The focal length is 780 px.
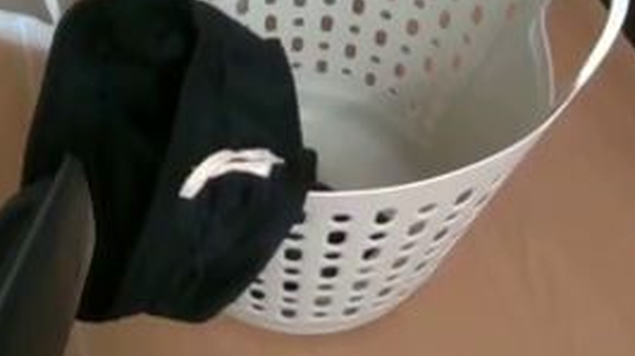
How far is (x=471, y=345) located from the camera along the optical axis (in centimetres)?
83.1

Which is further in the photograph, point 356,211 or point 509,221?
point 509,221

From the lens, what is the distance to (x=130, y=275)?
49.7cm

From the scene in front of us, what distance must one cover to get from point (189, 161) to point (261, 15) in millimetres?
404

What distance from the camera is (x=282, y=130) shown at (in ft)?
1.89

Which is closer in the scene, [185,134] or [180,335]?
[185,134]

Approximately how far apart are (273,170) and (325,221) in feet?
0.25

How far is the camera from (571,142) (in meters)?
1.01

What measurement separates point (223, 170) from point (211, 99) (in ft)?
0.18

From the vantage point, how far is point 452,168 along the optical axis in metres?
0.84

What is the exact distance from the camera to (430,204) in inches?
23.13

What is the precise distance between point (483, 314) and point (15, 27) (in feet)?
2.31

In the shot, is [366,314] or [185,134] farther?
[366,314]

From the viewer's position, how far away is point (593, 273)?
0.90 metres

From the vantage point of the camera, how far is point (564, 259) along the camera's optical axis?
904 millimetres

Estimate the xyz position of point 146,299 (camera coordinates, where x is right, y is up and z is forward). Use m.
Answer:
(-0.116, -0.083, 0.521)

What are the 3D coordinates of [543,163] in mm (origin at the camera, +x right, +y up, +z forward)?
(286, 17, 984)

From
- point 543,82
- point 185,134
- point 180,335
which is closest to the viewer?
point 185,134

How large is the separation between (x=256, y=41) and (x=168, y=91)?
0.08m

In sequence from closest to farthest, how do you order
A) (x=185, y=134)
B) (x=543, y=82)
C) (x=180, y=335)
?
(x=185, y=134) < (x=543, y=82) < (x=180, y=335)

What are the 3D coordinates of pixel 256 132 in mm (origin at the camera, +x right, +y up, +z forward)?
(-42, 31, 541)

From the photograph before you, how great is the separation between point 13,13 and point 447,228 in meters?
0.68

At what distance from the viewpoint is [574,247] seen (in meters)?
0.92
